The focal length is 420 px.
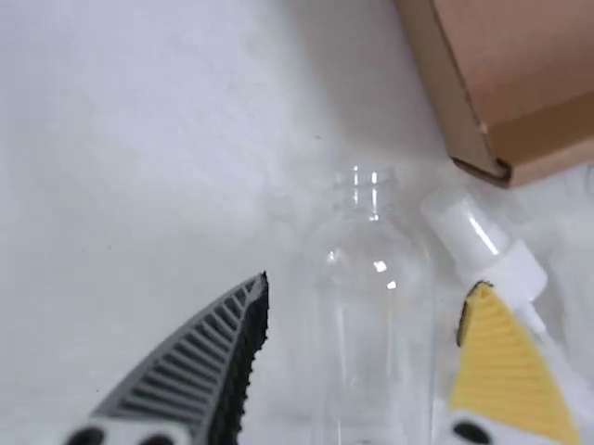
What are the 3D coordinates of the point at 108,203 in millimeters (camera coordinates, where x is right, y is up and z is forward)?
(-74, 8, 163)

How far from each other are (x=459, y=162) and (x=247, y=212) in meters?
0.075

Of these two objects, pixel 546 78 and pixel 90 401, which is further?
pixel 90 401

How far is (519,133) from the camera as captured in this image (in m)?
0.113

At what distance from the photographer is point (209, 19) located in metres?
0.141

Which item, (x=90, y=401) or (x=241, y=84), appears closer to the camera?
(x=241, y=84)

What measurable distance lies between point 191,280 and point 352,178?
0.075 m

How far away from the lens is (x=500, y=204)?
143mm

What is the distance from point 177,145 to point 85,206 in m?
0.046

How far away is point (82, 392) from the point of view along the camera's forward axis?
18.7cm

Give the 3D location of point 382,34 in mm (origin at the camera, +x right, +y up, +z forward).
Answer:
(27, 61, 135)

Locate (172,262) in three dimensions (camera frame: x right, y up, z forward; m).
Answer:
(-0.050, -0.015, 0.165)

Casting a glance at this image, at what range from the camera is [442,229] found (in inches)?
5.78

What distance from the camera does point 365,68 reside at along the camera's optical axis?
0.138 metres

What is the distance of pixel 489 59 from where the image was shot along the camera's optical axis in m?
0.130

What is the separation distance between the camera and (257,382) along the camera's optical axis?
17.3 cm

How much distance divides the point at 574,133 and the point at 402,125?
56 mm

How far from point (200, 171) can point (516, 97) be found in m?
0.109

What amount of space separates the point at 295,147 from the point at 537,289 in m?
0.093

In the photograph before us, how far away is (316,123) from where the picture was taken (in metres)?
0.144
